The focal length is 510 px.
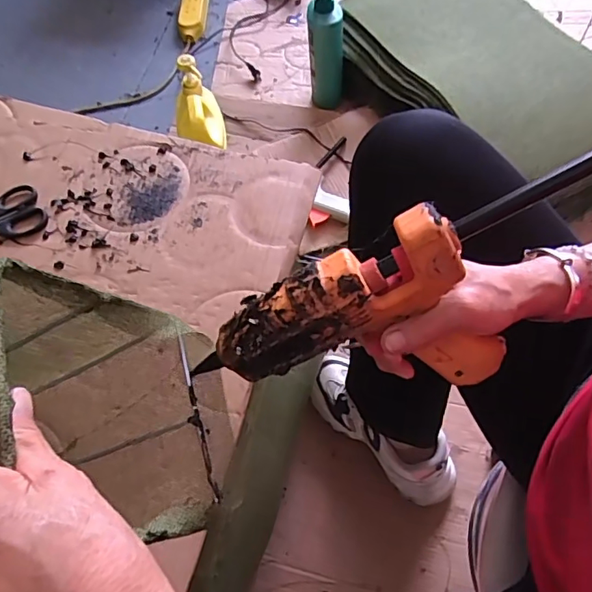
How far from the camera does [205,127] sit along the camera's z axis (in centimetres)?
78.4

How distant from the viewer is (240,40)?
47.47 inches

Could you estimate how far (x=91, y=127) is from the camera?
24.06 inches

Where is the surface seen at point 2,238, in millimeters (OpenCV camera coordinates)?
(-303, -59, 537)

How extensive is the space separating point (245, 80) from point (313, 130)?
22.9 cm

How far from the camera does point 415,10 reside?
1.013 metres

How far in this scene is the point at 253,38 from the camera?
121.3 centimetres

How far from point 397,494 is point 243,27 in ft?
3.531

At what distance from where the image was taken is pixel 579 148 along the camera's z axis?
850 millimetres

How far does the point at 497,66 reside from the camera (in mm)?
898

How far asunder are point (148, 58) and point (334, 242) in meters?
0.677

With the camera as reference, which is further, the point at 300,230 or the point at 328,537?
the point at 328,537

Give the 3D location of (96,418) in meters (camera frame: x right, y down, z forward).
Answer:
(-0.173, 0.107, 0.447)

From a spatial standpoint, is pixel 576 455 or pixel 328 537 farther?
pixel 328 537

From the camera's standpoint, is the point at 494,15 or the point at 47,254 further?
the point at 494,15

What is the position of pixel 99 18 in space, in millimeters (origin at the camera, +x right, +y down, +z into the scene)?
(-482, -683, 1288)

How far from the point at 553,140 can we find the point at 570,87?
0.136m

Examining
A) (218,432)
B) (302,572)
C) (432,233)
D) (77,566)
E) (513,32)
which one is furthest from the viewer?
(513,32)

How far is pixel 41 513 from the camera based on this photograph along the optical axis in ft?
0.578

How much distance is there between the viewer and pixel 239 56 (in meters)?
1.176

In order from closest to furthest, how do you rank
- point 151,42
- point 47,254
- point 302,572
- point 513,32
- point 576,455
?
point 576,455 → point 47,254 → point 302,572 → point 513,32 → point 151,42

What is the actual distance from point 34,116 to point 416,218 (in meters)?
0.531

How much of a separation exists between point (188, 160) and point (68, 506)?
18.05 inches
